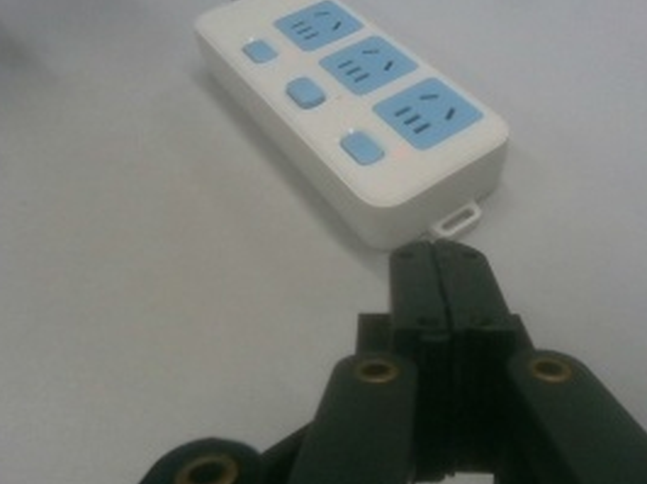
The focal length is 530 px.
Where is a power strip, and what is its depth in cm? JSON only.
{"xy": [385, 132], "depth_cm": 21.2}
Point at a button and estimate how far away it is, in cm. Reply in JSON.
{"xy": [305, 93], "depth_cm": 22.5}
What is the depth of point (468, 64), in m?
0.285
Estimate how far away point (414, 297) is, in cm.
9.3
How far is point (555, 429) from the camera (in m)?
0.060
